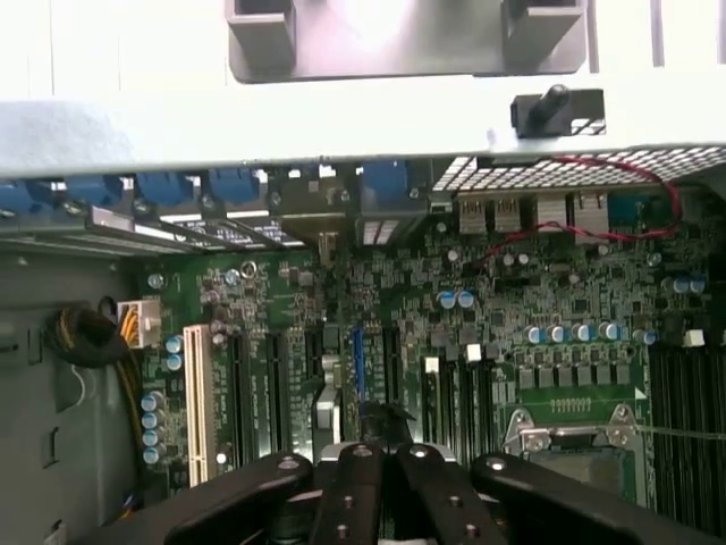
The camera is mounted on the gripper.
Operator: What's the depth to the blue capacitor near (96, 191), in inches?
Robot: 4.8 in
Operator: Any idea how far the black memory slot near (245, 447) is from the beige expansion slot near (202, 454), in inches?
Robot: 0.9 in
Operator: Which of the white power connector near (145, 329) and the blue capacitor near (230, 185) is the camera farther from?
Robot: the white power connector
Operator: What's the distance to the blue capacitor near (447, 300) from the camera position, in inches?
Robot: 9.1 in
